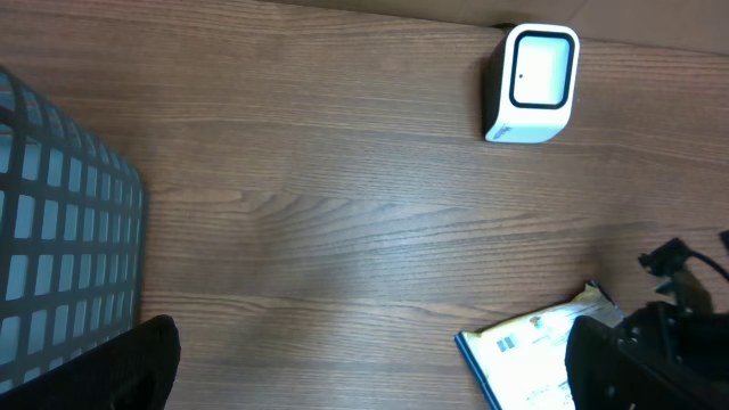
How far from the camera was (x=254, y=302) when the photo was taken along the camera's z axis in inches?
17.00

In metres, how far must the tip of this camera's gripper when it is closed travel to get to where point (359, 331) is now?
0.364

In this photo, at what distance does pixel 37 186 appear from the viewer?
23.1cm

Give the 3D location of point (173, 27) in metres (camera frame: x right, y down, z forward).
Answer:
(-0.245, -0.226, 0.465)

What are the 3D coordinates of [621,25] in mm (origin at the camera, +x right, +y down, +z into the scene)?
(338, -240, 486)

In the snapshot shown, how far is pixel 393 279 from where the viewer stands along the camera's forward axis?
1.481ft

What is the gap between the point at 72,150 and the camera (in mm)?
268

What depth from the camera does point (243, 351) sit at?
1.391ft

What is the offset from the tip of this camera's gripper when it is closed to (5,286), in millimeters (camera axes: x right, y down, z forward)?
(-203, 11, 111)

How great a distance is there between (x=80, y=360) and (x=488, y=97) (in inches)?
19.05

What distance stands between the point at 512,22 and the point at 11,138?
53.4 centimetres

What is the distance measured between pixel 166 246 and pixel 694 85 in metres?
0.747

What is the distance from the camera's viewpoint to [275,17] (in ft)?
1.572

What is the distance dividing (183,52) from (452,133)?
0.357 m

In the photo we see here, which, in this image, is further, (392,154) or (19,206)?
(392,154)

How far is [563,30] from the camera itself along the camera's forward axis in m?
0.413

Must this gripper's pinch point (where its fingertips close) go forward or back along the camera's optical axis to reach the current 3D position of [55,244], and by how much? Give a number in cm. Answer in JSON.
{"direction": "forward", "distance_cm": 15.4}

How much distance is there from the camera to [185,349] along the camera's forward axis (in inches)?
16.45

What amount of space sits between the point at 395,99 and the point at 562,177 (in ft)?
0.801

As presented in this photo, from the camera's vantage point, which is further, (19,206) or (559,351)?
(559,351)

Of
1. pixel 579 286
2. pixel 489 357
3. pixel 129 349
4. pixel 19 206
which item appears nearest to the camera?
pixel 129 349

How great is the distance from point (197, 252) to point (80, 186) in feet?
0.559

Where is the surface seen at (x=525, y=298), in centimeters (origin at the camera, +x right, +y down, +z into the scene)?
(20.1, 11.7, 46.5)

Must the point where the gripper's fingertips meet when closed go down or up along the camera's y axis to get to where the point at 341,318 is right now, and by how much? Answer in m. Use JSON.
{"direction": "down", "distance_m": 0.100}

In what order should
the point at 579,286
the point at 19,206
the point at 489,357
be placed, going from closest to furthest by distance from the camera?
the point at 19,206
the point at 489,357
the point at 579,286

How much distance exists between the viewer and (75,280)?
10.73 inches

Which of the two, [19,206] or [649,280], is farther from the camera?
[649,280]
